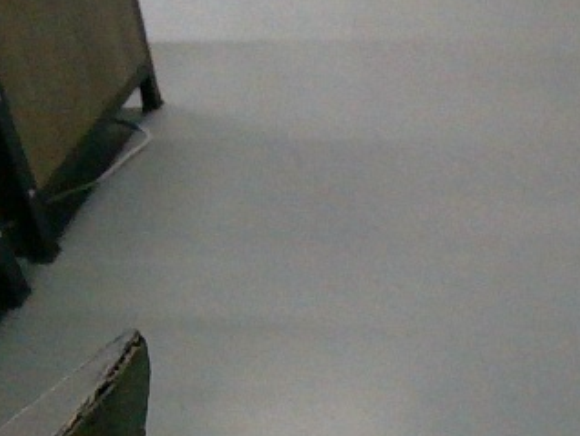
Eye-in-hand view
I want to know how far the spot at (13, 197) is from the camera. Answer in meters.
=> 1.325 m
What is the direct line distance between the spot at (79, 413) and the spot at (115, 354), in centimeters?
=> 1.1 cm
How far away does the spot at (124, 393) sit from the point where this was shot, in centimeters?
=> 9.3 cm
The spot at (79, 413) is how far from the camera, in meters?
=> 0.084 m
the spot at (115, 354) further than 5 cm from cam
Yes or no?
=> yes
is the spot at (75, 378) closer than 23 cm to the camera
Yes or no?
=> yes
